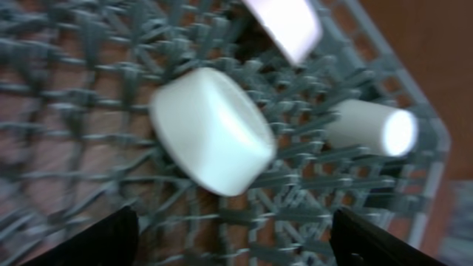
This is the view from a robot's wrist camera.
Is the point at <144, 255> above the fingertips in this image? no
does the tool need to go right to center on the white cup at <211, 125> no
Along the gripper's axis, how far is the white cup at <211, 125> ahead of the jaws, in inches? 3.7
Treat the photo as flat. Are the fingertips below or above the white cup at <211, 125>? below
